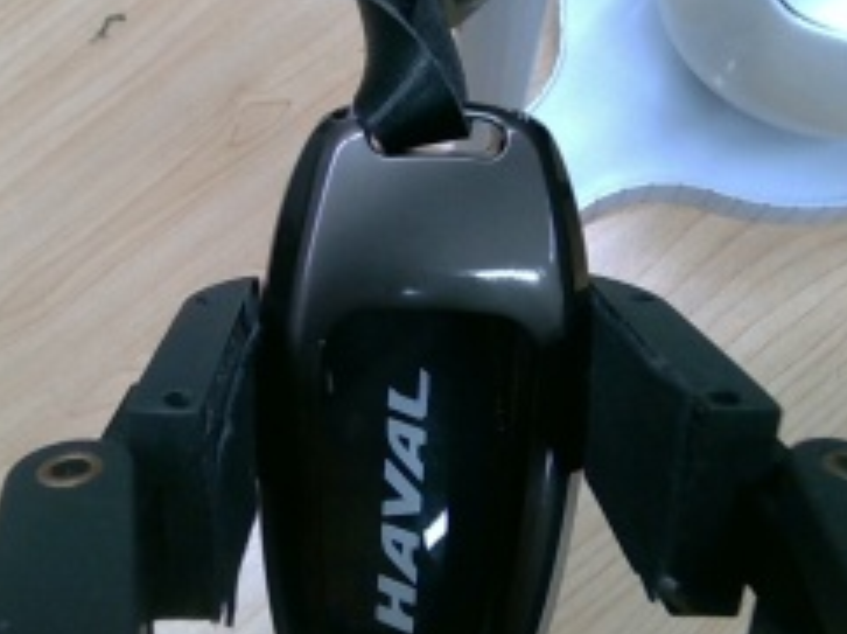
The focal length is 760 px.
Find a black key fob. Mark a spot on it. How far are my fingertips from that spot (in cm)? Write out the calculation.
Where the fingertips would meet: pixel (404, 345), depth ≈ 11.4 cm
Black key fob: pixel (418, 355), depth ≈ 9.2 cm
Forward = object depth − fingertip depth = 9.2 − 11.4 = -2.2 cm
Right of the fingertips ≈ 0.0 cm
Down from the fingertips ≈ 0.0 cm
Distance = √(forward² + right² + down²) = √((-2.2)² + 0.0² + 0.0²) = 2.2 cm
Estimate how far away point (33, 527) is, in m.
0.06
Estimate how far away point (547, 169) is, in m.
0.10
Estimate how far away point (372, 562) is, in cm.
9.6
